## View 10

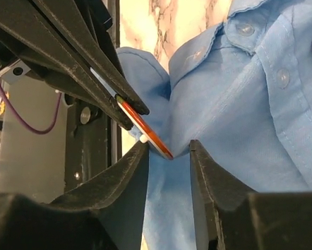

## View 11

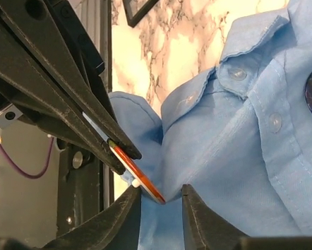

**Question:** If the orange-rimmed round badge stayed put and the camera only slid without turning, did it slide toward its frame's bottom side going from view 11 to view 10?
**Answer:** yes

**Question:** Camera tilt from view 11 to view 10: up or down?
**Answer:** down

